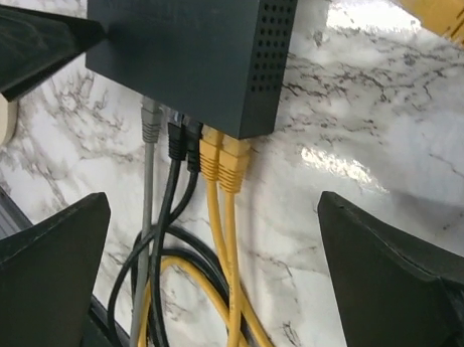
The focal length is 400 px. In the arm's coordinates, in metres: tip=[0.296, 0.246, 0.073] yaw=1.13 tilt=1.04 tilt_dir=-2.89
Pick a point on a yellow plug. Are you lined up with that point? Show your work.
Yellow plug: at (448, 10)
Going straight down, the gripper lands at: (304, 178)
Error right in the image ≈ 0.067 m
Error up in the image ≈ 0.065 m
Image right, in the arm's axes = (cos(yaw), sin(yaw)) = (cos(1.13), sin(1.13)) = (0.427, 0.904)
Image up, in the arm's axes = (-sin(yaw), cos(yaw)) = (-0.904, 0.427)
Move = error right * image right + error up * image up = 0.067 * (0.427, 0.904) + 0.065 * (-0.904, 0.427) = (-0.030, 0.088) m
Target = tip + move = (0.296, 0.246) + (-0.030, 0.088) = (0.266, 0.334) m
Length of the move = sqrt((-0.030)^2 + 0.088^2) = 0.093 m
Lined up (within 0.02 m)? 0.093 >= 0.02, so no
